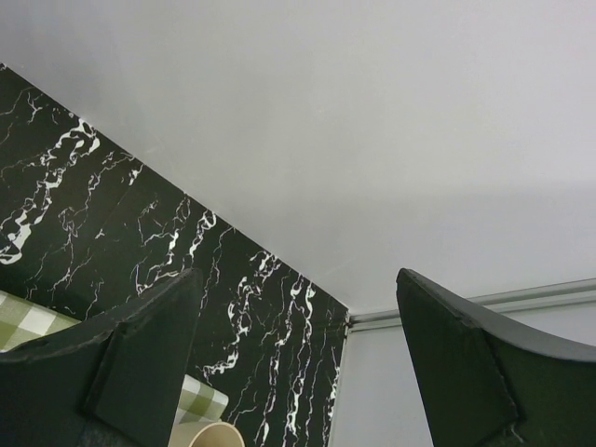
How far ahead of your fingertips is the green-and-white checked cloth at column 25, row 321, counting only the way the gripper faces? 8.9 cm
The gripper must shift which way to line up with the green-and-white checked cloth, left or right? Left
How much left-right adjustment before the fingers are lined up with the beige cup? Left 12.4 cm
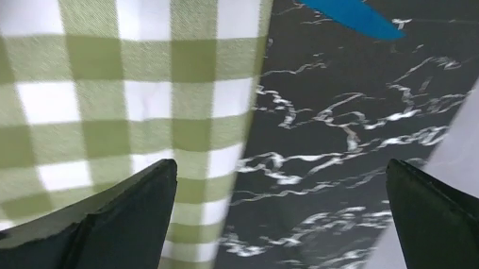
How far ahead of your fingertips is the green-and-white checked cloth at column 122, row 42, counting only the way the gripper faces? 6.2 cm
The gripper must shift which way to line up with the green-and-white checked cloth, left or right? Left
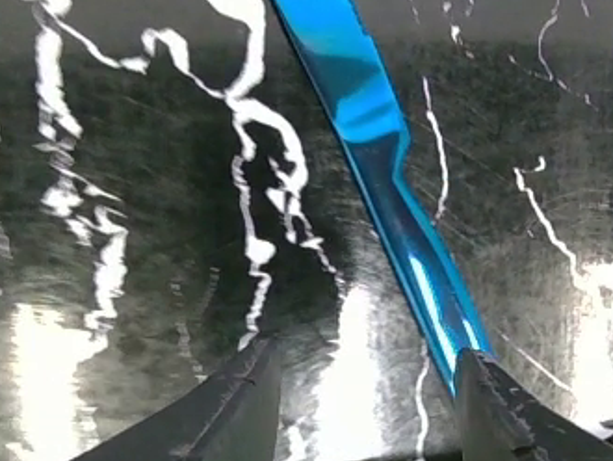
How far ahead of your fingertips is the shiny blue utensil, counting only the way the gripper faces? 9.3 cm
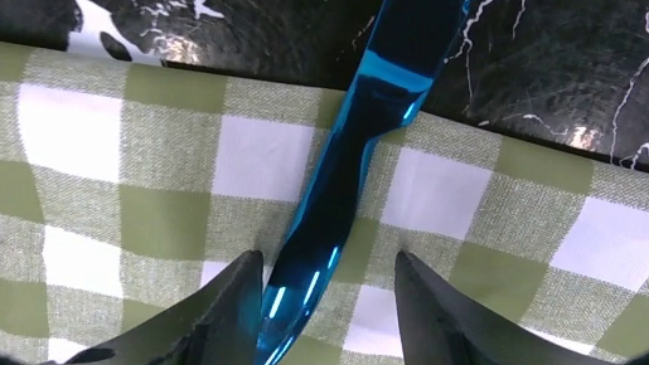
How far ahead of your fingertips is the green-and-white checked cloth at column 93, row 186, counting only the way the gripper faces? 1.1 cm
